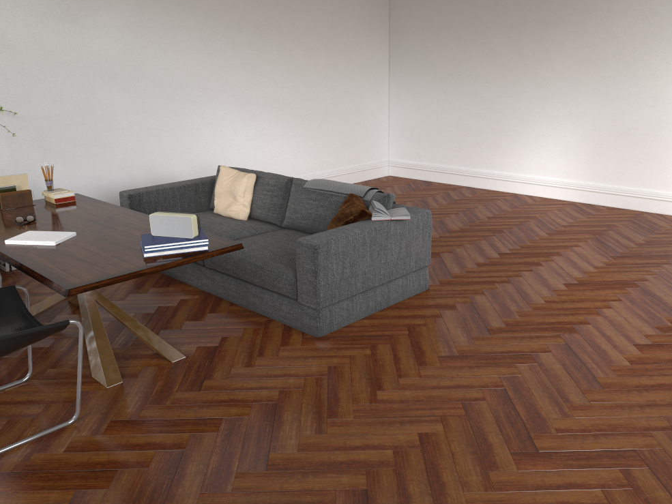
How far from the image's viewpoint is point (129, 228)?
3847 millimetres

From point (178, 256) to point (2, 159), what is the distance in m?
3.41

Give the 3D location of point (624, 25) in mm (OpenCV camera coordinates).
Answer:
(3228, -2532, 6808)

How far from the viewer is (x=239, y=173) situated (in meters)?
5.56

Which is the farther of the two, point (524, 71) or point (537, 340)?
point (524, 71)

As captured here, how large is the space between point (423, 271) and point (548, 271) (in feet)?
3.99

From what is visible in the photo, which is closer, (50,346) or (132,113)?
(50,346)

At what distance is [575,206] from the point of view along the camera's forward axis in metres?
7.37

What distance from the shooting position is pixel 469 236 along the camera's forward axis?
20.4 feet

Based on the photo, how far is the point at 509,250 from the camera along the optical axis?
5.73 metres

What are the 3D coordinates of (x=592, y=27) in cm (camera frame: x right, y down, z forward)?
(297, -260, 706)

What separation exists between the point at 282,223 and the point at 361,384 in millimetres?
2272

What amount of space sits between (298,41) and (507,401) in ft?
19.8

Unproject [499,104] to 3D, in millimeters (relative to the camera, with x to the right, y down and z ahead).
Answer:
(2179, -1969, 8085)

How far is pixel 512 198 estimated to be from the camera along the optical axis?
7876mm

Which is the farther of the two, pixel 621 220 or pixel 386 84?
pixel 386 84

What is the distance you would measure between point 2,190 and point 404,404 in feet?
10.8

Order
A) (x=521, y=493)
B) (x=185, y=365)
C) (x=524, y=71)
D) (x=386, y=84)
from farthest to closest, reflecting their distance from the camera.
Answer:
(x=386, y=84), (x=524, y=71), (x=185, y=365), (x=521, y=493)

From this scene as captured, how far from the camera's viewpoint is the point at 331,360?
12.0ft

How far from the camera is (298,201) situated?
514 cm

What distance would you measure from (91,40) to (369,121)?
428cm

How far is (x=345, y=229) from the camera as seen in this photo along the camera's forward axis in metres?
4.09

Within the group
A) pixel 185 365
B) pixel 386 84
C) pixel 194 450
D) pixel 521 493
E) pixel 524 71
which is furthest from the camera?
pixel 386 84
